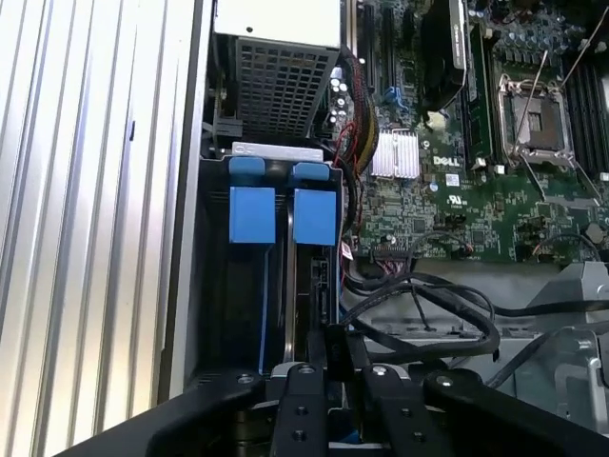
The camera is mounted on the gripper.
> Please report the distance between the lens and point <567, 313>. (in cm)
26.9 cm
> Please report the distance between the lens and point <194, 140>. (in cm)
16.3 cm
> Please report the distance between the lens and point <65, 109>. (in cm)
31.7 cm
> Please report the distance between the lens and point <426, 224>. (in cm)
34.0 cm
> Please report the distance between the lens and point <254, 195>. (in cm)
17.5 cm
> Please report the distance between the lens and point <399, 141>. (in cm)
34.1 cm
